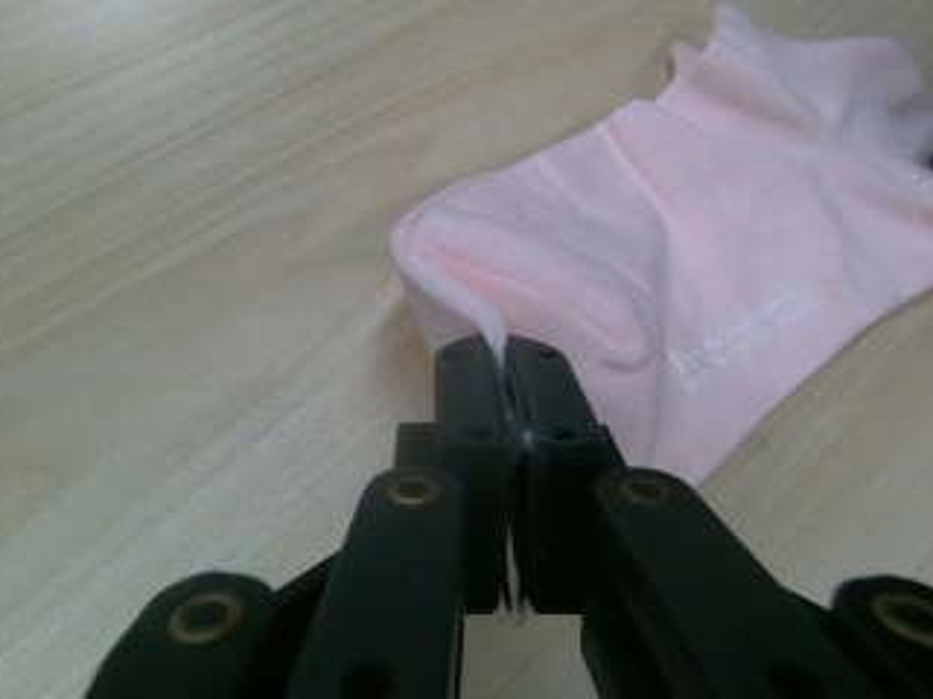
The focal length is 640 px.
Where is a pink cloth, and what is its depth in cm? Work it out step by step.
Position in the image: (695, 246)
Edge pixels: (613, 118), (794, 386)
Size in pixels = sqrt((794 - 613)^2 + (386 - 118)^2) = 323 px
Actual size ≈ 7.9 cm
Distance from the camera = focal length * actual size / size in pixels = 640 * 7.9 / 323 = 15.7 cm
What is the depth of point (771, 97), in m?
0.166
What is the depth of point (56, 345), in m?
0.130
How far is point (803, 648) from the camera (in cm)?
5.0
